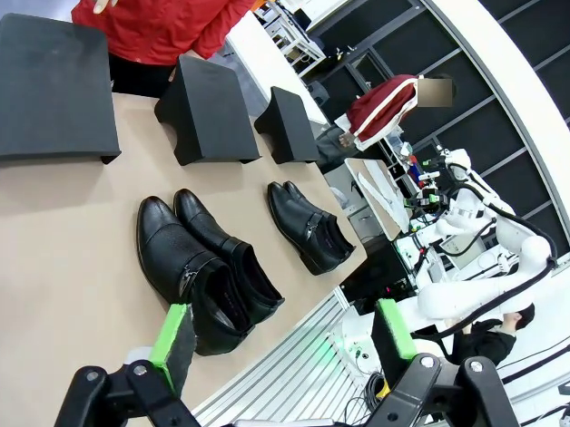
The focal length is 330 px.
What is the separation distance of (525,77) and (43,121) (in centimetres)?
489.6

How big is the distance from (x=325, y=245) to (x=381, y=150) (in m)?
4.070

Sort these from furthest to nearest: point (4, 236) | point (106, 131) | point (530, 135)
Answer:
point (530, 135), point (106, 131), point (4, 236)

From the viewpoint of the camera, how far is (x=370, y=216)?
211.1 cm

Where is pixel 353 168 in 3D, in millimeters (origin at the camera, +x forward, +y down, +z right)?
(2052, -289, 435)

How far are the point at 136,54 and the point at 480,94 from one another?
4527mm

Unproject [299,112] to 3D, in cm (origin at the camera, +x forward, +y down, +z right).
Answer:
(109.2, -34.5, 4.8)

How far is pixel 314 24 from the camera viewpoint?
4.454 meters

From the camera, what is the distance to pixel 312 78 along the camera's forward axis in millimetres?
5162

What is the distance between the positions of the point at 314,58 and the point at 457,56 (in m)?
2.150

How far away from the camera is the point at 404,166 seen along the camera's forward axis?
13.307 feet

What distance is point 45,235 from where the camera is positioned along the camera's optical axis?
14.13 inches

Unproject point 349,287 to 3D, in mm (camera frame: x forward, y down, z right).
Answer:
(2295, 534, 466)

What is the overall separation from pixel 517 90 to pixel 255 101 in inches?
159.88

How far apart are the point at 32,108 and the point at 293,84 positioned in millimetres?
1467

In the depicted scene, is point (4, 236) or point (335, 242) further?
point (335, 242)

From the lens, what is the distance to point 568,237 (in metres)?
3.239

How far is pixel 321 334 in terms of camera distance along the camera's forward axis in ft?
3.182

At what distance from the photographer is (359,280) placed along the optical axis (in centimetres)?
223.4

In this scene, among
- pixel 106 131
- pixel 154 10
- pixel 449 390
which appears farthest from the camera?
pixel 154 10

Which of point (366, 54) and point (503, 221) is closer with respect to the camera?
point (503, 221)

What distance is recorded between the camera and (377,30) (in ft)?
14.397

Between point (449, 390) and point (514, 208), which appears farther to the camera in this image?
point (514, 208)
